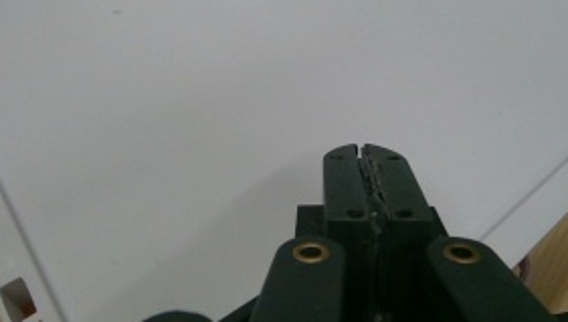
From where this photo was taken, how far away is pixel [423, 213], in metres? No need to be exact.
It's roughly 0.07 metres from the lens.
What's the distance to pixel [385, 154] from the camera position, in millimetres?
It's about 95 millimetres away.
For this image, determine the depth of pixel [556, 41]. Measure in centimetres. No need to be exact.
I'd say 15 centimetres.
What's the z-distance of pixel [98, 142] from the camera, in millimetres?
Approximately 125 millimetres.
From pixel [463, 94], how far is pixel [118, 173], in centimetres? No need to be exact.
Somewhere around 11 centimetres.
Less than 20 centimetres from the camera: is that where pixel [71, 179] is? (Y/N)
Y
